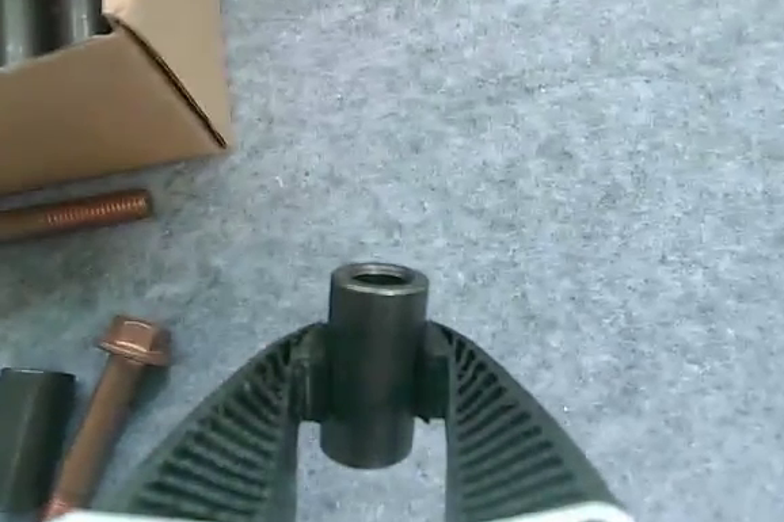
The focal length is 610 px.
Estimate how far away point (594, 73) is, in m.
0.19
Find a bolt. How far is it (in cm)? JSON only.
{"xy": [107, 410], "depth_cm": 16.1}
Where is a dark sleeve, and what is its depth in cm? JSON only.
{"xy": [379, 361], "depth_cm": 11.4}
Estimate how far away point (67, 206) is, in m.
0.18
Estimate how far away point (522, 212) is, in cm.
18.2
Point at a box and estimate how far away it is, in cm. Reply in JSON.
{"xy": [96, 110], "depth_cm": 15.6}
